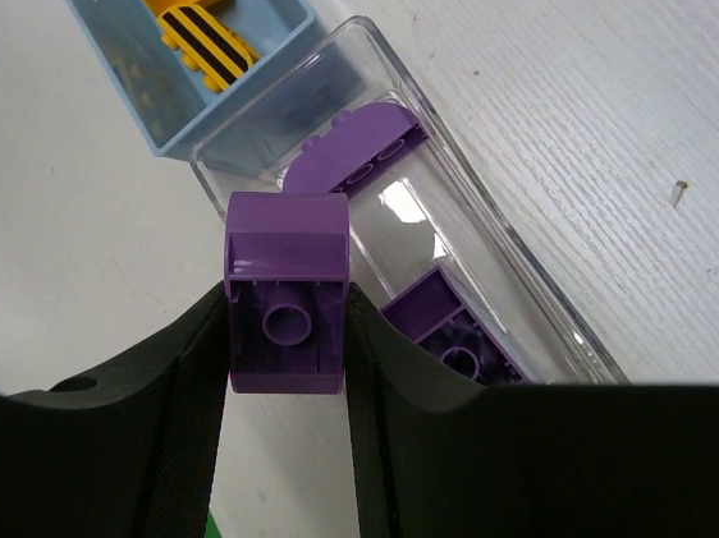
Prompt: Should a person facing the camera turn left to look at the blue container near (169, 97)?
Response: No

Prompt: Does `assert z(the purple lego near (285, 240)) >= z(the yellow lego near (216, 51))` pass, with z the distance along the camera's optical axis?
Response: No

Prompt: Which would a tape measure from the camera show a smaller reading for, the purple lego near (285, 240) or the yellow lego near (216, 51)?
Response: The purple lego

